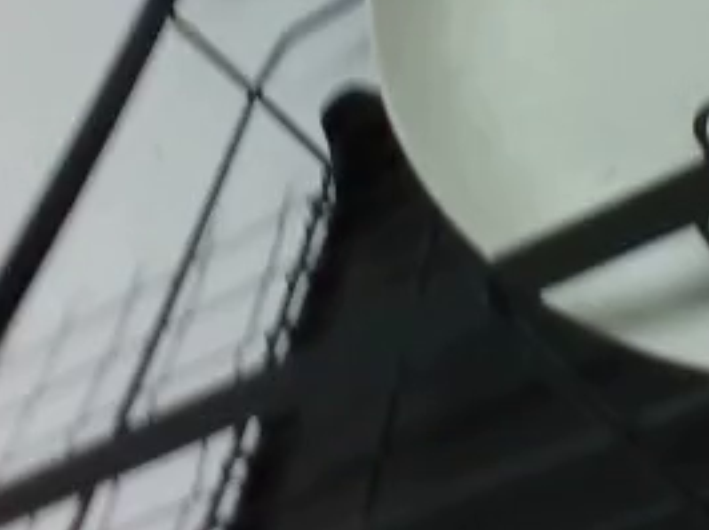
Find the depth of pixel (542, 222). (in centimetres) About 37.7 centimetres.
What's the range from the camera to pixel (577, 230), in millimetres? About 280 millimetres.
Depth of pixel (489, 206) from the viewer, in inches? About 14.9 inches.
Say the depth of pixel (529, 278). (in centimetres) About 28.8 centimetres.
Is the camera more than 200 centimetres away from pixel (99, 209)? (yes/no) No.
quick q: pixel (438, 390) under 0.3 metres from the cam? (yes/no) No.
